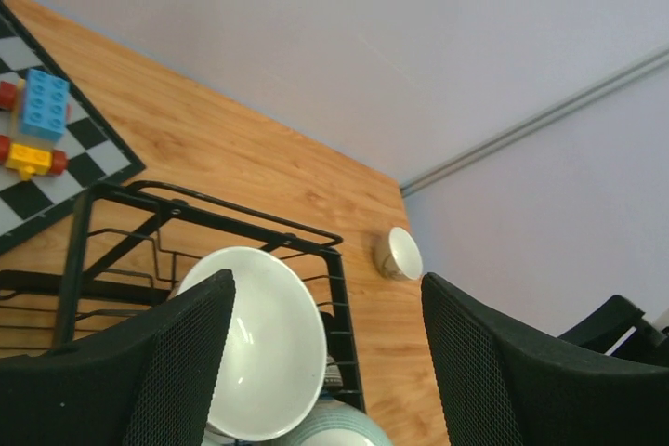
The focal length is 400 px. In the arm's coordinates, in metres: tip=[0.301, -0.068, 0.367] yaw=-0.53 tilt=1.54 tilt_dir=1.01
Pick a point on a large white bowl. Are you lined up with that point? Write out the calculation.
Large white bowl: at (269, 378)
Spot straight below the gripper: (43, 415)
Gap right in the image ≈ 0.074 m
Gap up in the image ≈ 0.005 m
Image right, in the arm's axes = (cos(yaw), sin(yaw)) = (cos(-0.53), sin(-0.53)) = (0.863, -0.506)
Image up, in the arm's axes = (-sin(yaw), cos(yaw)) = (0.506, 0.863)
Move = gap right × image right + gap up × image up = 0.074 × (0.863, -0.506) + 0.005 × (0.506, 0.863) = (0.066, -0.033) m
Goal = tip + move = (0.301, -0.068) + (0.066, -0.033) = (0.367, -0.101) m
Distance to move = √(0.066² + (-0.033)²) = 0.074 m
Lined up (within 0.02 m)? 0.074 ≥ 0.02, so no
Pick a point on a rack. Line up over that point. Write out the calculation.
Rack: at (40, 308)
Spot straight below the gripper: (43, 415)
Gap right in the image ≈ -0.041 m
Gap up in the image ≈ 0.084 m
Image right, in the arm's axes = (cos(yaw), sin(yaw)) = (cos(-0.53), sin(-0.53)) = (0.863, -0.506)
Image up, in the arm's axes = (-sin(yaw), cos(yaw)) = (0.506, 0.863)
Move = gap right × image right + gap up × image up = -0.041 × (0.863, -0.506) + 0.084 × (0.506, 0.863) = (0.007, 0.093) m
Goal = tip + move = (0.301, -0.068) + (0.007, 0.093) = (0.308, 0.025) m
Distance to move = √(0.007² + 0.093²) = 0.093 m
Lined up before moving (within 0.02 m)? 0.093 ≥ 0.02, so no
